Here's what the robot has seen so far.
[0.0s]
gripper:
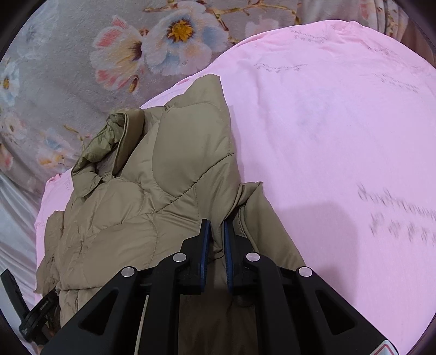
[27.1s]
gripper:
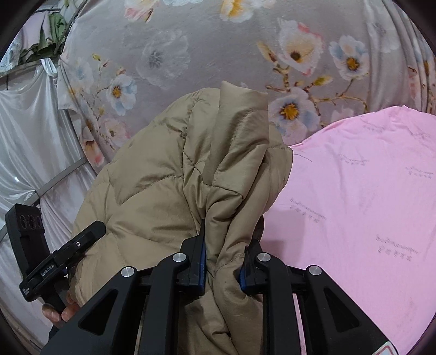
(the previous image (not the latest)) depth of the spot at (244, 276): 6.4cm
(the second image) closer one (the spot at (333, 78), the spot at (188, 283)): The spot at (188, 283)
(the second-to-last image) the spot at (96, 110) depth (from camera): 35.2cm
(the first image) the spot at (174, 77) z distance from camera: 36.4cm
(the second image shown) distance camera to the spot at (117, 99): 52.4cm
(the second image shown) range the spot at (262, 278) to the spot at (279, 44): 55.1cm
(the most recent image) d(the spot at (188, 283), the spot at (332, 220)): 32.3cm
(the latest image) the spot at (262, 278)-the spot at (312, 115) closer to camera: The spot at (262, 278)
